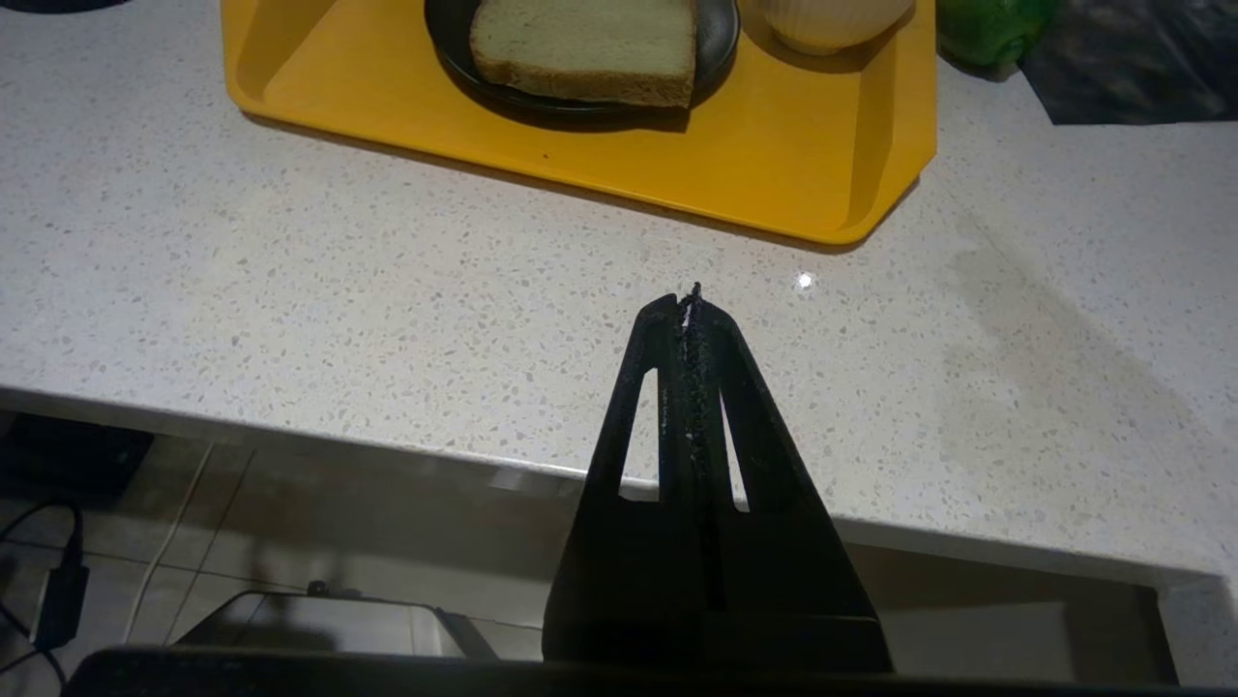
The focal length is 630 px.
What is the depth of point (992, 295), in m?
0.328
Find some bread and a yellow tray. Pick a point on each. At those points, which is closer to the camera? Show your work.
Bread: at (569, 49), depth ≈ 33.0 cm
Yellow tray: at (797, 156), depth ≈ 36.7 cm
Depths: 33.0 < 36.7
Closer to the camera: bread
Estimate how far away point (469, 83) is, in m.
0.357
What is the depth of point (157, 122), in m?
0.347
